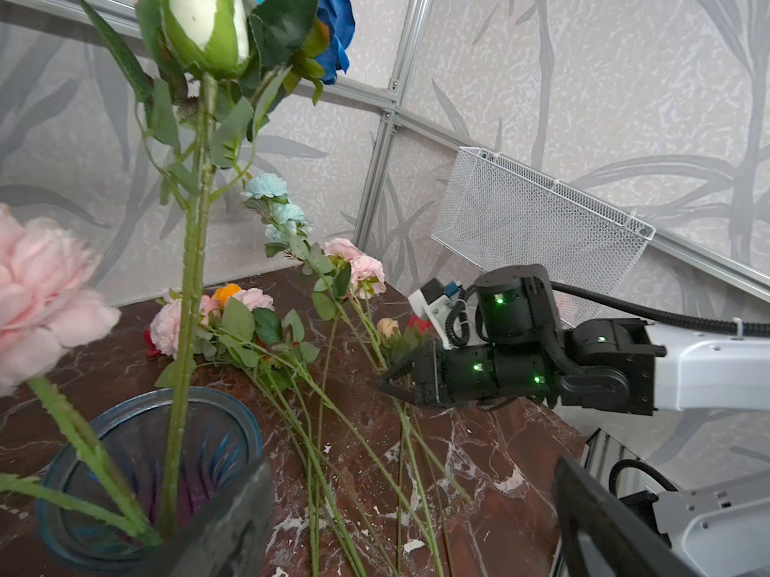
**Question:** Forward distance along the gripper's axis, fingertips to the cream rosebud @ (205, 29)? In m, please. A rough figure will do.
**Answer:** 0.14 metres

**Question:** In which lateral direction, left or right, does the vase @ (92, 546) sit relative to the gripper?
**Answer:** left

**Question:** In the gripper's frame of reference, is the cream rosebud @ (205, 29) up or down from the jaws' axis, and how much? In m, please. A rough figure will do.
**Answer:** 0.12 metres up

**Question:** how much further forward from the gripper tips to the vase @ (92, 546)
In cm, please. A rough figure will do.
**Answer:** 3 centimetres

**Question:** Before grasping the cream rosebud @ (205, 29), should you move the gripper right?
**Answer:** nope

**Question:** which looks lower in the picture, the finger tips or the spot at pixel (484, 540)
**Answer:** the spot at pixel (484, 540)

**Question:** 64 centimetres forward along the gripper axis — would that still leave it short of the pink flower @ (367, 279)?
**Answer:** nope

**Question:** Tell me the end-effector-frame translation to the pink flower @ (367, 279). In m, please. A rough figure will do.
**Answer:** 0.07 metres to the left, then 0.13 metres down, then 0.40 metres forward

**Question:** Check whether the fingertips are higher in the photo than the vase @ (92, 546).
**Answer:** yep

